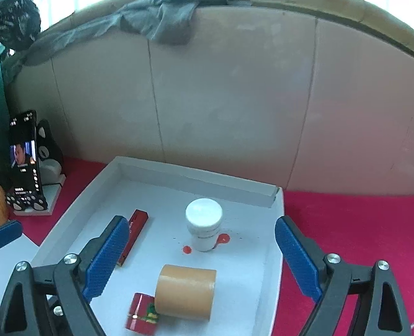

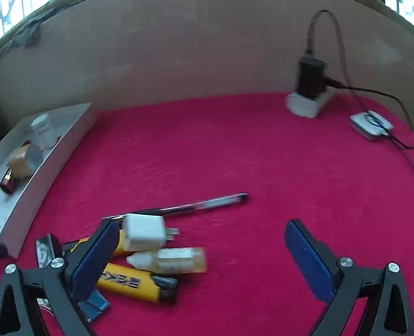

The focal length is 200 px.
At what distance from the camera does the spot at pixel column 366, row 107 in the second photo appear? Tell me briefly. Looks like 326 millimeters.
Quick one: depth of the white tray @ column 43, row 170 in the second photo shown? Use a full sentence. The white tray @ column 43, row 170 in the second photo shown sits about 192 millimeters away.
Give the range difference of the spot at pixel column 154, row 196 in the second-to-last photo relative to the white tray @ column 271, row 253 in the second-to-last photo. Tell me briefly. That's about 85 millimeters.
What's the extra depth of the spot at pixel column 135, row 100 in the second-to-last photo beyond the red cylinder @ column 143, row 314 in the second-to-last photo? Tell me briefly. 115 millimeters farther.
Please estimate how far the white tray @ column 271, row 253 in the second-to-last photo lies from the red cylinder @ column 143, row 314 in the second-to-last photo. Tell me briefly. Best guess: 146 millimeters.
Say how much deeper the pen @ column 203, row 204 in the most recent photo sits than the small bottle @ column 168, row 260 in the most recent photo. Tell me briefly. Close to 51 millimeters.
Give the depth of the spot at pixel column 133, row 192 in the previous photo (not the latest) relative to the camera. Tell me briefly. Roughly 286 millimeters from the viewpoint.
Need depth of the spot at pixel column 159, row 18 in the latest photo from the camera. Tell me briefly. Looks like 269 millimeters.
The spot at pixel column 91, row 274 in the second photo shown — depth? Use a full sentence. The spot at pixel column 91, row 274 in the second photo shown sits about 67 millimeters away.
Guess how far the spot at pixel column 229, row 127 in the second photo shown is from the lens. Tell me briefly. About 288 millimeters from the camera.
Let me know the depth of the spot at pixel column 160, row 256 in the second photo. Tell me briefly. About 132 millimeters from the camera.
